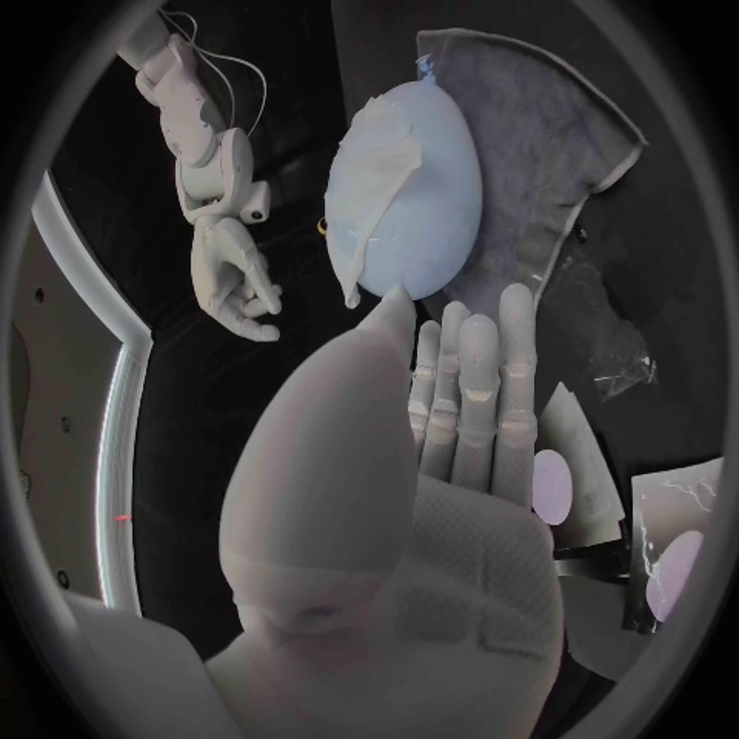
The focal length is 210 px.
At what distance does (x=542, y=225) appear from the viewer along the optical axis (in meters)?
0.115

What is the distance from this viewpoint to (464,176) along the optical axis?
135mm

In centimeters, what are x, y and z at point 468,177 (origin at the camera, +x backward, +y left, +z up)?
(-13.7, -8.1, 13.1)

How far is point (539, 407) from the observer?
19.1cm

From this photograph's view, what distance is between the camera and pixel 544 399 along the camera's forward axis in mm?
183

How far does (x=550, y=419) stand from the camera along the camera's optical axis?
18.0cm

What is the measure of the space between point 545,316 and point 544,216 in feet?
0.261

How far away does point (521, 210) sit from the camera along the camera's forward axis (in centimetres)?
14.3

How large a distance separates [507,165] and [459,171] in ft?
0.198

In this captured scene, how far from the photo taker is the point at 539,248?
0.426 ft

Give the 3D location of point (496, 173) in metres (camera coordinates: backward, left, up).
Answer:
(-0.150, -0.123, 0.158)

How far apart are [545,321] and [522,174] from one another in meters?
0.112

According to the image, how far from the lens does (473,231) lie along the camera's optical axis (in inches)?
6.53

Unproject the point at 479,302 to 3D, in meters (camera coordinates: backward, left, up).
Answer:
(-0.253, -0.143, 0.075)

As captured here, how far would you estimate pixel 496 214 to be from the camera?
174 millimetres

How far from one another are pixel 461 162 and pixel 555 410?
0.213m
